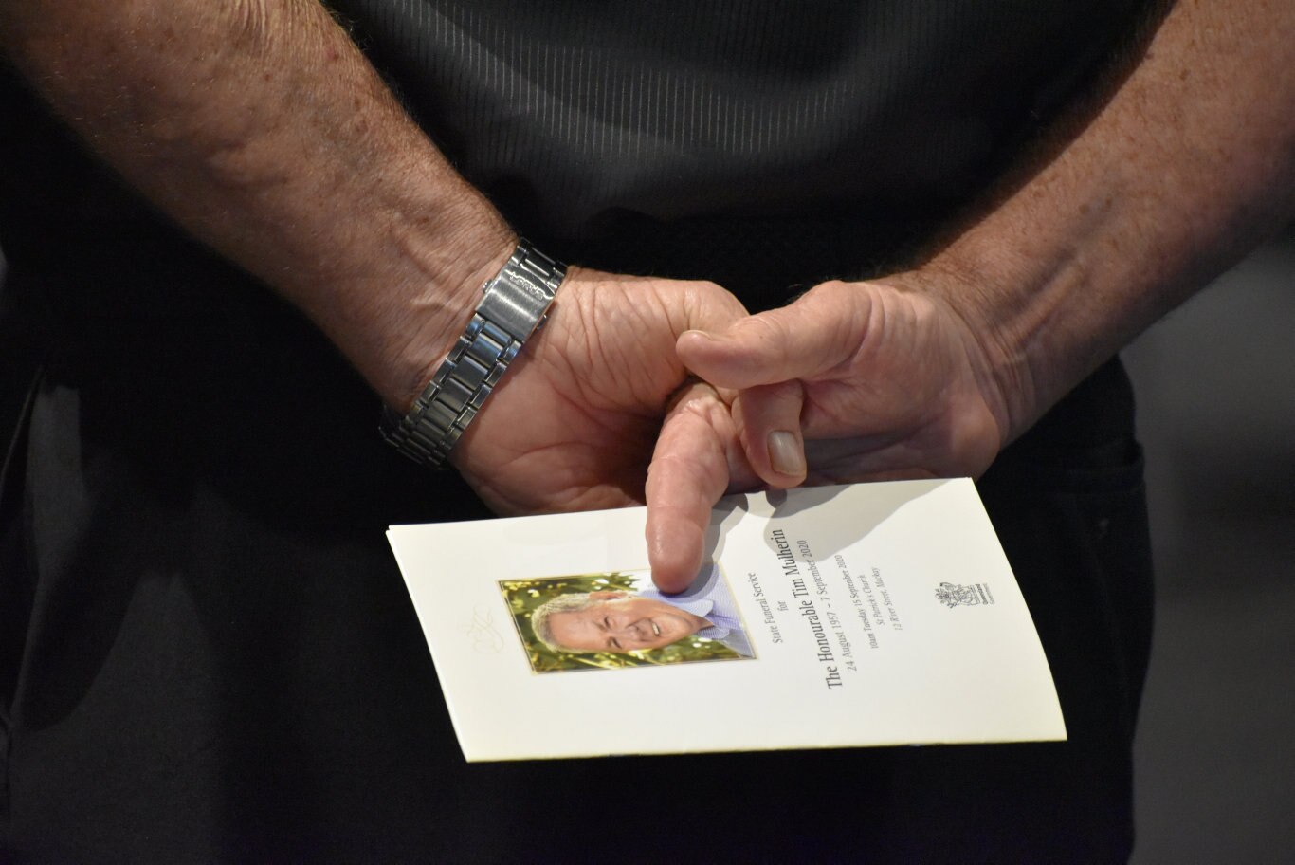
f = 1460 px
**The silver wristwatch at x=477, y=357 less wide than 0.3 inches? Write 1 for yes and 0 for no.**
0

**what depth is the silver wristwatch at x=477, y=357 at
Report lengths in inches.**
~19.7 inches

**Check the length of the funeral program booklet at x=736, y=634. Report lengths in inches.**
~7.3 inches

